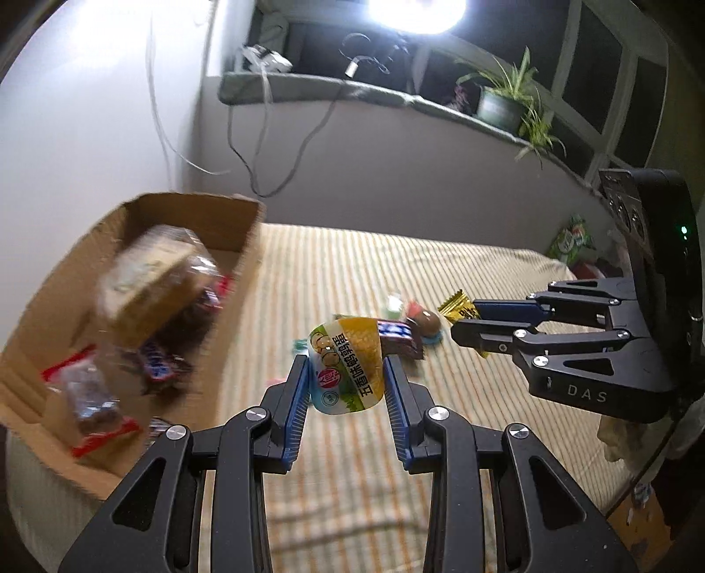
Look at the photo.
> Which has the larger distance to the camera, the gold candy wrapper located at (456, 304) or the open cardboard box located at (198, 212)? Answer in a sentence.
Looking at the gold candy wrapper located at (456, 304) and the open cardboard box located at (198, 212), the one further back is the open cardboard box.
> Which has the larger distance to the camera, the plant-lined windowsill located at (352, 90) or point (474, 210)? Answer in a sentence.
Looking at the plant-lined windowsill located at (352, 90) and point (474, 210), the one further back is point (474, 210).
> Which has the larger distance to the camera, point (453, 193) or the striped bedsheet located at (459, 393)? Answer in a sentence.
Looking at point (453, 193) and the striped bedsheet located at (459, 393), the one further back is point (453, 193).
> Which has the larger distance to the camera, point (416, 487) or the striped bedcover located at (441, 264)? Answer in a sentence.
Looking at point (416, 487) and the striped bedcover located at (441, 264), the one further back is the striped bedcover located at (441, 264).
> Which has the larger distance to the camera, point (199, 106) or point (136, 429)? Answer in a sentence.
Looking at point (199, 106) and point (136, 429), the one further back is point (199, 106).
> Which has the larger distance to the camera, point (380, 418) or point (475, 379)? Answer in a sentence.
Looking at point (380, 418) and point (475, 379), the one further back is point (475, 379).
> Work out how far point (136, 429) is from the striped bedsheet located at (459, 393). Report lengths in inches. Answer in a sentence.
Taking depth into account, point (136, 429) and the striped bedsheet located at (459, 393) are 9.5 inches apart.
